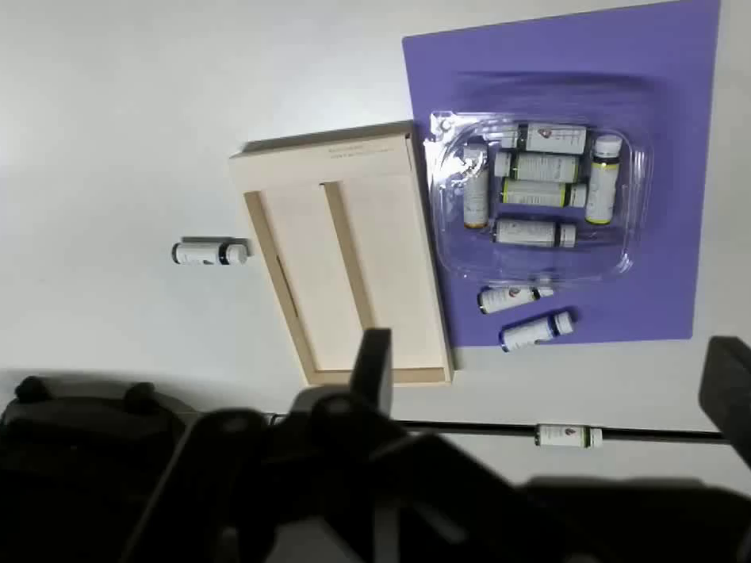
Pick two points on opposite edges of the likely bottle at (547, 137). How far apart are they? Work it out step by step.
True span ≈ 7.0 cm
Edge pixels: (506, 135), (586, 140)
Apparent span = √((586 - 506)² + (140 - 135)²) = 80 px
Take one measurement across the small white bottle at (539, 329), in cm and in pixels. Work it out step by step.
True span ≈ 8.0 cm
Edge pixels: (499, 343), (571, 320)
Apparent span = √((571 - 499)² + (343 - 320)²) = 76 px
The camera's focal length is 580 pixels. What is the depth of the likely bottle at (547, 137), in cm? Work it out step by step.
Depth = focal length · true span / apparent span = 580 · 7.0 / 80 = 50.8 cm
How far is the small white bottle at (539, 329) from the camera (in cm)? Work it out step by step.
Depth = focal length · true span / apparent span = 580 · 8.0 / 76 = 61.1 cm
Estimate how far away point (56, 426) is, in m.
0.735
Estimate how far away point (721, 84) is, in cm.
49.1
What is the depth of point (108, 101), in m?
0.577
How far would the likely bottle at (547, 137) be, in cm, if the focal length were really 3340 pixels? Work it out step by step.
Depth = focal length · true span / apparent span = 3340 · 7.0 / 80 = 292.2 cm
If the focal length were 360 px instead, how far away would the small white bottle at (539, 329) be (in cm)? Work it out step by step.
Depth = focal length · true span / apparent span = 360 · 8.0 / 76 = 37.9 cm
